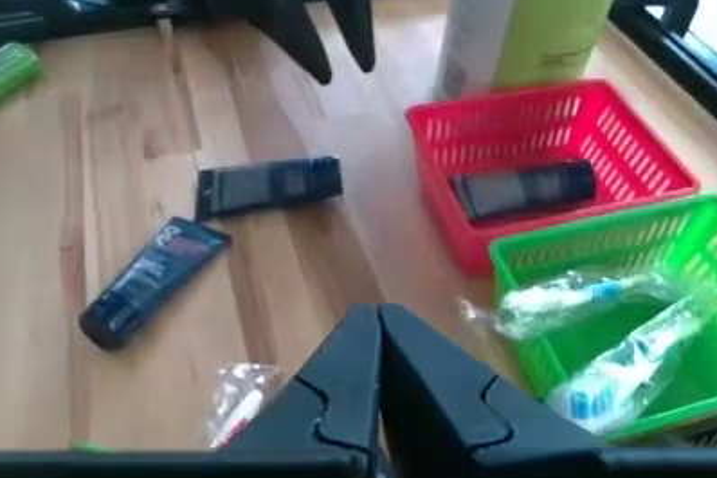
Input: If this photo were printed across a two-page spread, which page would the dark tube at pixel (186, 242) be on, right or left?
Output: Left.
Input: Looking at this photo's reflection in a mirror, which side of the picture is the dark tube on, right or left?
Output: Right.
